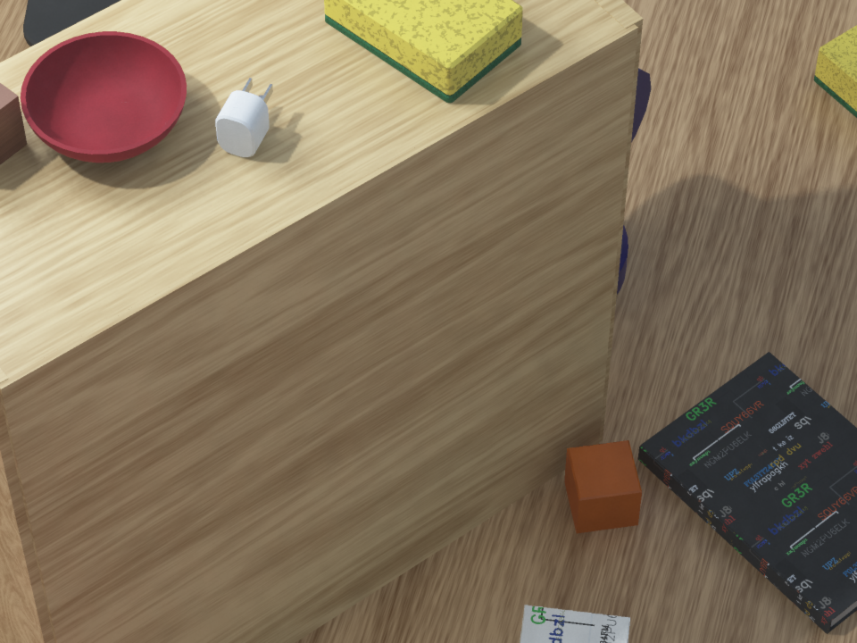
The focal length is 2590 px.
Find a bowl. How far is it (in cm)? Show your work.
Position in the image: (104, 96)
Edges: (20, 96), (185, 96)
Size in the image = 185 - 20 = 165 px
Physical size ≈ 9.2 cm
Distance = focal length * physical size / size in the image = 2590 * 9.2 / 165 = 144.4 cm
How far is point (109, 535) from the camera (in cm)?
153.9
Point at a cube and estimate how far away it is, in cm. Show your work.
Position in the image: (603, 487)
Edges: (597, 445), (608, 529)
Size in the image = sqrt((608 - 597)^2 + (529 - 445)^2) = 85 px
Physical size ≈ 6.1 cm
Distance = focal length * physical size / size in the image = 2590 * 6.1 / 85 = 185.9 cm
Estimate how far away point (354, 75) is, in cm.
151.0
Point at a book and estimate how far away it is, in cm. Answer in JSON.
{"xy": [771, 482], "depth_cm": 184.4}
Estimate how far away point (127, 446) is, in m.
1.487
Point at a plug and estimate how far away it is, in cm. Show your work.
Position in the image: (243, 121)
Edges: (225, 104), (268, 128)
Size in the image = sqrt((268 - 225)^2 + (128 - 104)^2) = 49 px
Physical size ≈ 2.9 cm
Distance = focal length * physical size / size in the image = 2590 * 2.9 / 49 = 153.3 cm
